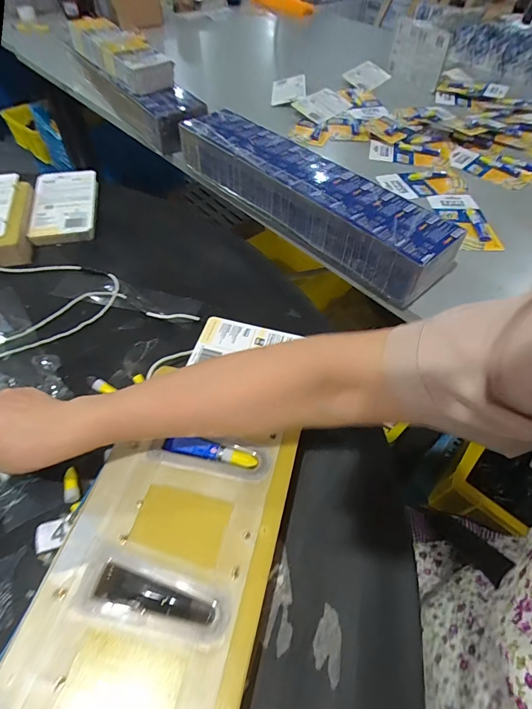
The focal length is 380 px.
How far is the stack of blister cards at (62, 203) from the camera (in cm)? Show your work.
Endpoints: (61, 172), (61, 244)
Real size ≈ 12.0 cm
Size in the image = 244 − 172 = 72 px
Distance = focal length × real size ÷ size in the image = 380 × 12.0 ÷ 72 = 63.3 cm
